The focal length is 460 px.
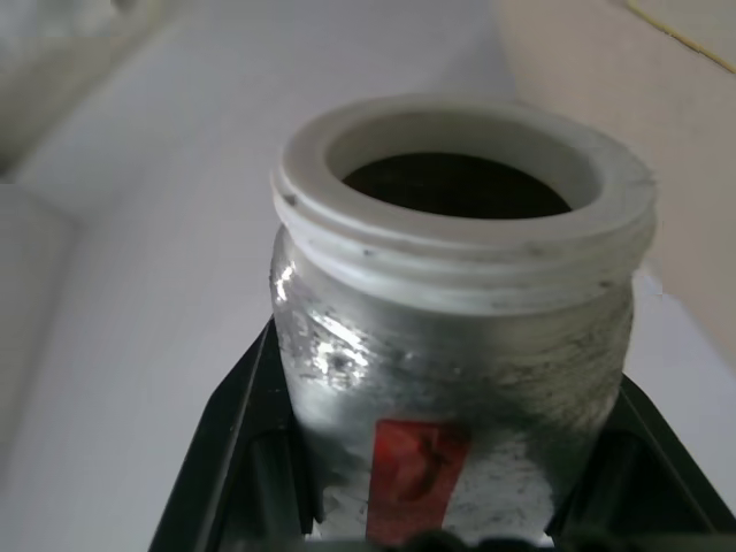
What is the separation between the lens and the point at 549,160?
0.203 ft

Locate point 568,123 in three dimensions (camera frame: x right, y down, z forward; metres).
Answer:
(0.027, -0.021, 0.061)

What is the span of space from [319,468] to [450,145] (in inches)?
1.95

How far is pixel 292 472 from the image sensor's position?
0.204 feet

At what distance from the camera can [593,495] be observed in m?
0.065

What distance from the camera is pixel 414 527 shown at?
0.206 feet

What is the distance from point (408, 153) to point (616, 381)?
0.141ft

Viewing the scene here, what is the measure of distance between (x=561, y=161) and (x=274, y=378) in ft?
0.166

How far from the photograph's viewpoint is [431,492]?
5.9cm

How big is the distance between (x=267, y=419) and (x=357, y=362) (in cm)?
1.7

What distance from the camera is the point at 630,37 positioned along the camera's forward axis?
0.336 meters

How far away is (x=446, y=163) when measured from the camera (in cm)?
6.6

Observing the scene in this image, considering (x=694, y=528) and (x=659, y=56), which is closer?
(x=694, y=528)

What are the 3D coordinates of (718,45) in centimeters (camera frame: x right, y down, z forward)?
(19.4, -13.0, 24.8)

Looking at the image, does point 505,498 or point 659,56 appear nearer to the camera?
point 505,498

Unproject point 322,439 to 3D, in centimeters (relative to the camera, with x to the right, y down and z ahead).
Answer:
(-0.6, 2.2, 6.1)

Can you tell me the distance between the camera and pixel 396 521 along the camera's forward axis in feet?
0.205

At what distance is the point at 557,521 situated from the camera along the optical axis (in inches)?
2.60

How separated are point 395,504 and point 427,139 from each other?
50 millimetres

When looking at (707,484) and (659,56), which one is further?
(659,56)
